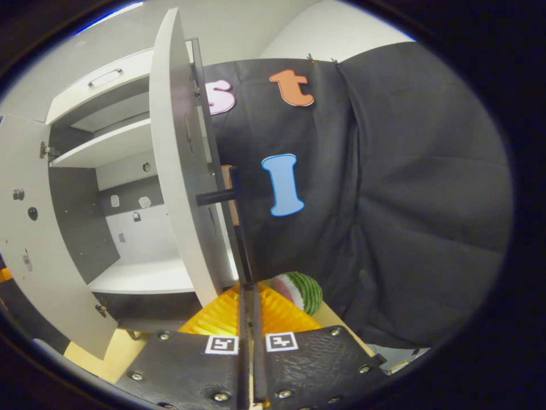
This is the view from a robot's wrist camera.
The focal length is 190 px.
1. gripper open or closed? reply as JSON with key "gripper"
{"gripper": "closed"}
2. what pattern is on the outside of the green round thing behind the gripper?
It has light and dark green stripes, like a watermelon rind.
3. What is the Euclidean distance between the spot at x=116, y=245 and the striped green ball at x=301, y=291? [centimetres] Number only.
69.0
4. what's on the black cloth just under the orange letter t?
a blue letter I
5. Taking 100 cm as the threshold, is the striped green ball at x=301, y=291 beyond it from the camera?
nope
